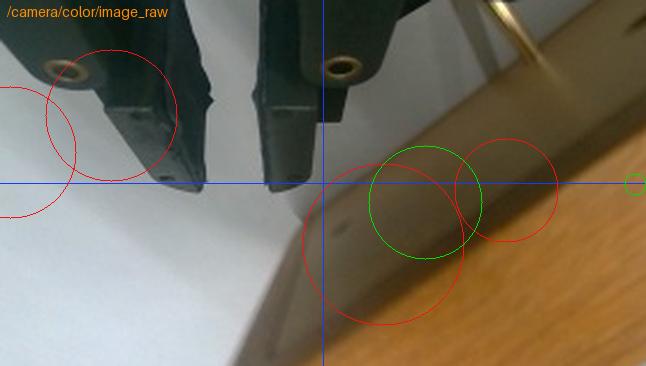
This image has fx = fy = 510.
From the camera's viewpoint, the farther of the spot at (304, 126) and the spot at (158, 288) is the spot at (158, 288).
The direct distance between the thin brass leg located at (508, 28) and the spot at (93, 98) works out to 128 millimeters.
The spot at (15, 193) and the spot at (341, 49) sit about 133 millimeters from each other.
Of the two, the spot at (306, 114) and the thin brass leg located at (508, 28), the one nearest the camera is the spot at (306, 114).
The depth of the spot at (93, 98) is 144 millimeters.
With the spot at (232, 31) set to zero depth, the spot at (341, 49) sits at -80 millimeters.
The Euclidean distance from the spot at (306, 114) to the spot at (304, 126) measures 3 millimeters.
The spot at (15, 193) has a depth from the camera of 150 millimeters.
